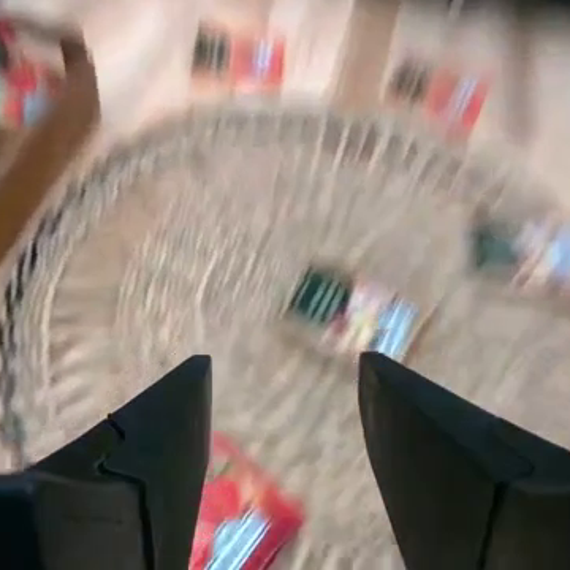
How far do I need to slide sideways to line up with the red sachet near (x=238, y=524)?
=> left by 12 millimetres
Along the approach direction, how far must the gripper still advance to reach the red sachet near (x=238, y=524)?
=> 88 millimetres
